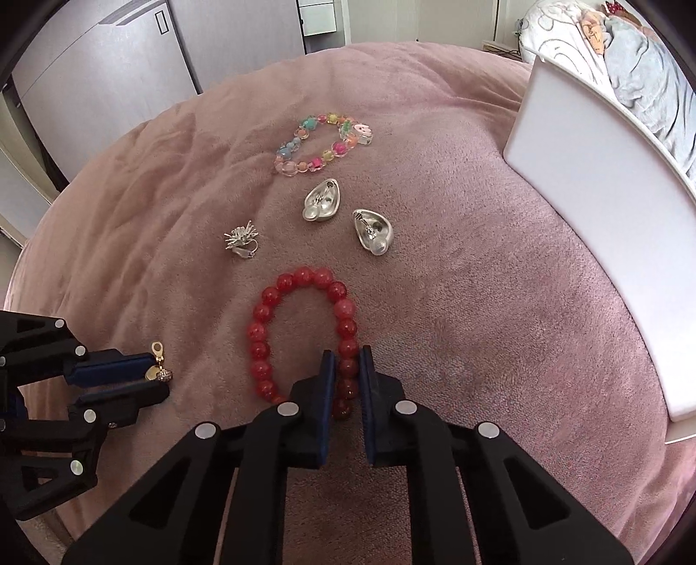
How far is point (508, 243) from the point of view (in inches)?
5.21

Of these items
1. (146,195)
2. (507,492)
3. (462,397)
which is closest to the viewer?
(507,492)

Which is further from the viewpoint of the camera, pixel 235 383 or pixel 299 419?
pixel 235 383

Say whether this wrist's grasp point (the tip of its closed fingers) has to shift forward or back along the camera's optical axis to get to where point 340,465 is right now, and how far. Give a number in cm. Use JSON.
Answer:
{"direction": "back", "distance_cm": 3.8}

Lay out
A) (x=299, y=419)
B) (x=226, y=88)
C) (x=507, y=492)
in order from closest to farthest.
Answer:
1. (x=507, y=492)
2. (x=299, y=419)
3. (x=226, y=88)

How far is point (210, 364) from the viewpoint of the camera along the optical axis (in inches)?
4.50

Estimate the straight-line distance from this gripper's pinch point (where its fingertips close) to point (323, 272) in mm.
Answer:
46

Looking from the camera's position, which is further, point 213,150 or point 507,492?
point 213,150

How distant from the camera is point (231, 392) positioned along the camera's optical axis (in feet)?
0.355

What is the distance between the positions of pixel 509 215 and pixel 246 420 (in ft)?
0.594

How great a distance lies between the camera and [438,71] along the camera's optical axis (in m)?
0.217

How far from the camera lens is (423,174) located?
0.506 ft

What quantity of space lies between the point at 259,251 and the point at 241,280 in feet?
0.064

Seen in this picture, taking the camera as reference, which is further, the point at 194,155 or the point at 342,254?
the point at 194,155

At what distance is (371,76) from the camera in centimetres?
20.5

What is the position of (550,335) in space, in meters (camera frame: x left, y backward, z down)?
(-0.104, -0.107, 0.024)

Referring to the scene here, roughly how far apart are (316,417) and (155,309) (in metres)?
0.115

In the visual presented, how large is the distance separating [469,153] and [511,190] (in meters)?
0.042

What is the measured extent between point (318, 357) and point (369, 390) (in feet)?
0.113

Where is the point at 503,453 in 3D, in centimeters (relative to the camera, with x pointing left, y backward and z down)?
(-4.3, -5.4, 4.5)

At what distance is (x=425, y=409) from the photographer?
0.076 meters

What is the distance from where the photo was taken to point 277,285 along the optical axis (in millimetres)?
130

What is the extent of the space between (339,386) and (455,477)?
2.60 inches

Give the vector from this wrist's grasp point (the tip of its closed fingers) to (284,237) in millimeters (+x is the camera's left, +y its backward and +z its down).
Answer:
(36, -15, -65)

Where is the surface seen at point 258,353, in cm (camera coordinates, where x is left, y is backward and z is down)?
(4.1, -11.5, 2.9)

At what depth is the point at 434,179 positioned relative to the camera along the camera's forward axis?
152 millimetres

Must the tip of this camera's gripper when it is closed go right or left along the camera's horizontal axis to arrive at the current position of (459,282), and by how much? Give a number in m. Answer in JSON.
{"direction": "right", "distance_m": 0.054}
